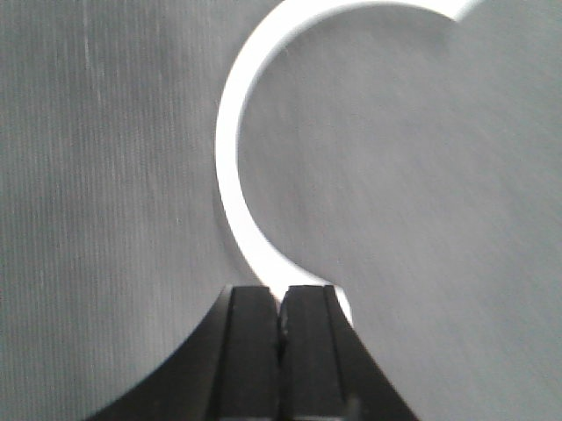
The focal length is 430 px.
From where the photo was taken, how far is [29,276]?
21.3cm

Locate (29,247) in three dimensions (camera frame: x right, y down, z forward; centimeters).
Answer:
(-11.7, 2.7, 21.2)

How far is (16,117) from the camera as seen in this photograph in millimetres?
208

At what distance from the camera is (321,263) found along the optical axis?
0.719 ft

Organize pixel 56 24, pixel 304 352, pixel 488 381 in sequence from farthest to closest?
pixel 488 381 → pixel 56 24 → pixel 304 352

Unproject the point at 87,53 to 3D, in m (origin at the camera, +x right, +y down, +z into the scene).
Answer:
(-0.087, -0.066, 0.207)

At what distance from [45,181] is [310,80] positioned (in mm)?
137

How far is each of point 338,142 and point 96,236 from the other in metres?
0.128

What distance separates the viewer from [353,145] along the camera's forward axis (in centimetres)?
21.6

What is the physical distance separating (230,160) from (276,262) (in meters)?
0.055

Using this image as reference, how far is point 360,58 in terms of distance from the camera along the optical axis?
213 mm

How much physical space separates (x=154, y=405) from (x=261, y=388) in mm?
18

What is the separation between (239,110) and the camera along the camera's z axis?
20.6 centimetres

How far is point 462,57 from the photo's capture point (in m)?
0.214

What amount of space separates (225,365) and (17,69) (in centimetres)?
19.0

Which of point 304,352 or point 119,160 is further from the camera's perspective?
point 119,160

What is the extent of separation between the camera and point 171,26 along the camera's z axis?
8.19 inches

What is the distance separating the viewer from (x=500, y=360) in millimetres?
226

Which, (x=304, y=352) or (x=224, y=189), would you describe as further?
(x=224, y=189)

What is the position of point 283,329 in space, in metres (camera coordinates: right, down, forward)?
(0.003, 0.029, 0.092)

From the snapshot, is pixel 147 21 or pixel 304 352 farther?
pixel 147 21

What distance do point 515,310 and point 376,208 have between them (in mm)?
90

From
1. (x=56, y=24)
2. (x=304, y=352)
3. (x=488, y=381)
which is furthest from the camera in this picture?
(x=488, y=381)
